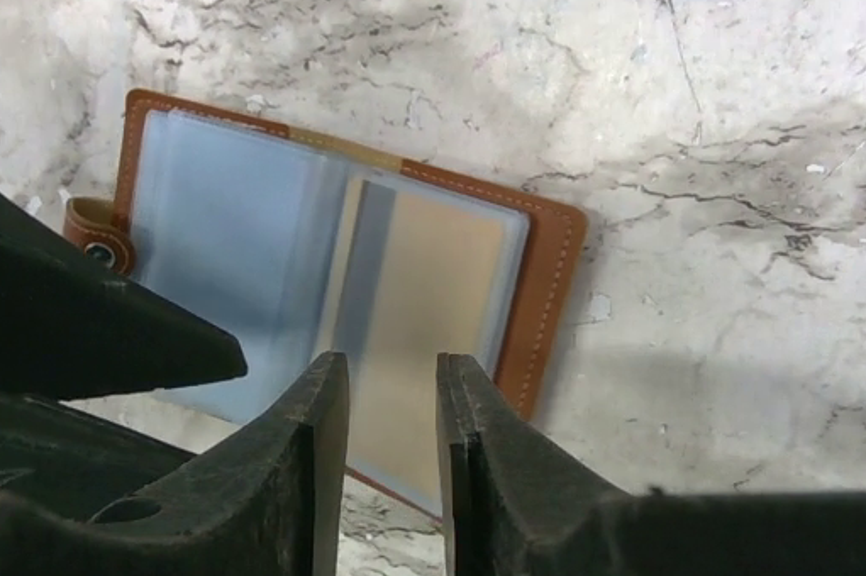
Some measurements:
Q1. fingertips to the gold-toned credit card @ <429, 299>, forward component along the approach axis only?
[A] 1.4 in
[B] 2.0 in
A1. B

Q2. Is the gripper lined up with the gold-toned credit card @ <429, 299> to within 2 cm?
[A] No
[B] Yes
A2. A

